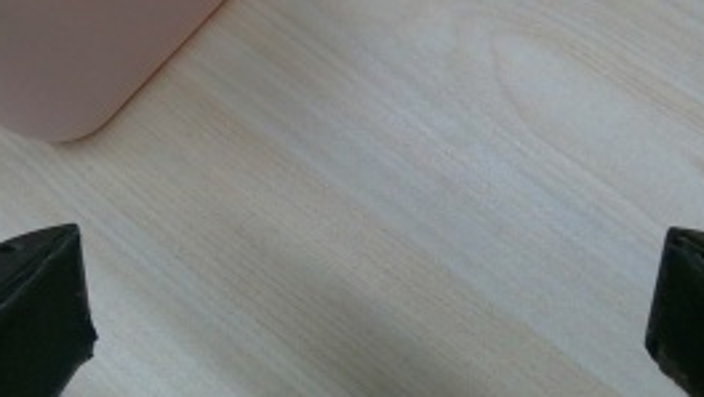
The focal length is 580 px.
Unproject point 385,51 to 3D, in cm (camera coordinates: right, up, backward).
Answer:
(1.0, 4.6, -18.2)

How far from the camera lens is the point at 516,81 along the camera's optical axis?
0.179 meters

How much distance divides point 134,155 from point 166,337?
56 mm

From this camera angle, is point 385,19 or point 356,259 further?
point 385,19

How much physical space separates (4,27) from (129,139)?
54mm

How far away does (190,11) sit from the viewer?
173mm

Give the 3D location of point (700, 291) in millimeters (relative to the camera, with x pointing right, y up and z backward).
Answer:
(48, -13, -82)

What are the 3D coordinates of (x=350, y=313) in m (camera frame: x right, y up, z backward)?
(-0.001, -0.032, -0.159)

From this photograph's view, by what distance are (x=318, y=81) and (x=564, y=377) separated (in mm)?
109

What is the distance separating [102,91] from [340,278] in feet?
0.283

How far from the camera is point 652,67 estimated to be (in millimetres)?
181

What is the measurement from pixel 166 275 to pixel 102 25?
0.229ft

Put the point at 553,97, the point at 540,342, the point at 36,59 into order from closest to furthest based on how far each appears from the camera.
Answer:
the point at 36,59, the point at 540,342, the point at 553,97

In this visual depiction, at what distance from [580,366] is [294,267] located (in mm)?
81

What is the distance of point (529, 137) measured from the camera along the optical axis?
0.174 metres

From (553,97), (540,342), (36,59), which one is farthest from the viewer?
(553,97)

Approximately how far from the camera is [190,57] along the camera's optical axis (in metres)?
0.181

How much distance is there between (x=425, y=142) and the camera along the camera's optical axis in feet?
0.569

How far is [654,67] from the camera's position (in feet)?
0.592

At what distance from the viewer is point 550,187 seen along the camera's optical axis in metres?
0.170

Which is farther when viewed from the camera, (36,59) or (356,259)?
(356,259)

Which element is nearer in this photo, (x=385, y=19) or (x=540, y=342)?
(x=540, y=342)

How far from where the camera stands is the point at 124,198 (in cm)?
16.8
